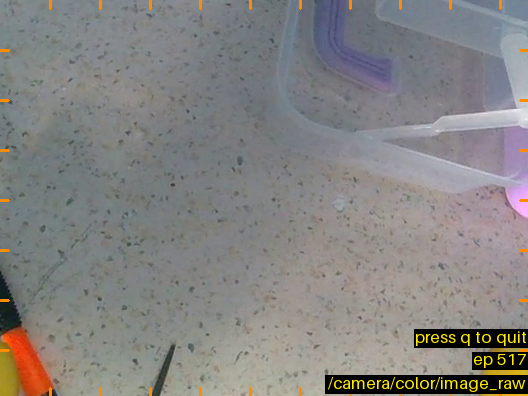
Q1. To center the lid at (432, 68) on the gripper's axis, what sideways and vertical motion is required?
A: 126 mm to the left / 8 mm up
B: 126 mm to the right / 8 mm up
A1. B

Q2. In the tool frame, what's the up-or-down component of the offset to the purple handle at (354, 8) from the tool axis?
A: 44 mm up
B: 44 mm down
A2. A

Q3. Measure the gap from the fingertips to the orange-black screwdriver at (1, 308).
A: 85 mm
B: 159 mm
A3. B

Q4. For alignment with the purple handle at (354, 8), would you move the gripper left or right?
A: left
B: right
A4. B

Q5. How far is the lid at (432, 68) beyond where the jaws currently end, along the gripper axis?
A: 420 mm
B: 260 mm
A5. B

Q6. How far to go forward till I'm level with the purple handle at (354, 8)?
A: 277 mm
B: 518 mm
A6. A

